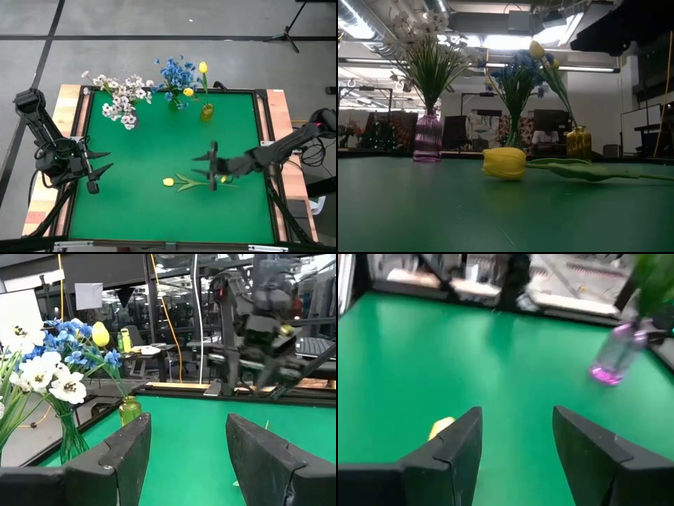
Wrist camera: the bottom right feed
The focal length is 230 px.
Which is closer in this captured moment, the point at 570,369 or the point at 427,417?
the point at 427,417

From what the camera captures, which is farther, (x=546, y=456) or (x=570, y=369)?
(x=570, y=369)

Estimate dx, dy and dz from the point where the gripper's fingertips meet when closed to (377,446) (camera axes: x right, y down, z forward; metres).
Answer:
(-0.158, 0.061, 0.150)

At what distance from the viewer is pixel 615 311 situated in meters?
0.717

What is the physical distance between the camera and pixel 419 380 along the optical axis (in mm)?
360

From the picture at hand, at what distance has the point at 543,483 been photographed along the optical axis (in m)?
0.272

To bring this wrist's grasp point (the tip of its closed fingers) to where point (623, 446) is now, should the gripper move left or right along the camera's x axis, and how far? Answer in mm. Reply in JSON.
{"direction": "right", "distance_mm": 28}

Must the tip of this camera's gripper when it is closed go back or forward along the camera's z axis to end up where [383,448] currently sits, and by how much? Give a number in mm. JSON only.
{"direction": "forward", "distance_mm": 150}

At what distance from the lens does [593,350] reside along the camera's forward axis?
1.771ft

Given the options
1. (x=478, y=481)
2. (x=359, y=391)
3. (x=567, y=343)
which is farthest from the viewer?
(x=567, y=343)

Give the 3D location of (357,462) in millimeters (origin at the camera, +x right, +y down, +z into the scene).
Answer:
(-166, 92, 244)

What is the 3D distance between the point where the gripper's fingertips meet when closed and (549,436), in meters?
0.234

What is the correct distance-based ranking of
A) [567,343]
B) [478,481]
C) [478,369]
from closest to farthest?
1. [478,481]
2. [478,369]
3. [567,343]

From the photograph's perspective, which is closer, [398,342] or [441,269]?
[398,342]

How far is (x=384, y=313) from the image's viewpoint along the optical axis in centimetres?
49.6

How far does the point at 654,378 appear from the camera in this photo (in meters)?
0.501

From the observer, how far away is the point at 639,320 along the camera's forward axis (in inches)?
15.07

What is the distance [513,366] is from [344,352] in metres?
0.302

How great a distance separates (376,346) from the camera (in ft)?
1.326

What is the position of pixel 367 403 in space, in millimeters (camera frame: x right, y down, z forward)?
(-194, 33, 305)

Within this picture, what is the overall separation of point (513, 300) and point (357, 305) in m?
0.372

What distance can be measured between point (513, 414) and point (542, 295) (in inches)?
19.94

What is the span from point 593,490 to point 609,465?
0.015 metres

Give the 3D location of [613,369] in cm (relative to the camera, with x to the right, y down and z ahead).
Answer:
(20.2, -1.9, 43.0)

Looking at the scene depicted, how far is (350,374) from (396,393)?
0.084 m

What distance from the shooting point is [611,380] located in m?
0.442

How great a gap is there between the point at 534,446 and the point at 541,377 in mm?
156
